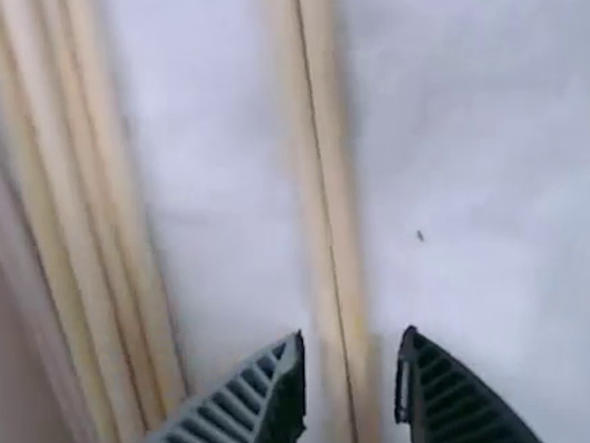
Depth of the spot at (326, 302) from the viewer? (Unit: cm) 15.5 cm.
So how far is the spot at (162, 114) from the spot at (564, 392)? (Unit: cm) 11.0 cm.
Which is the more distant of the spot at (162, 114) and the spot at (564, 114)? The spot at (162, 114).
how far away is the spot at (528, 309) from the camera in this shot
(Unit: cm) 12.7 cm.
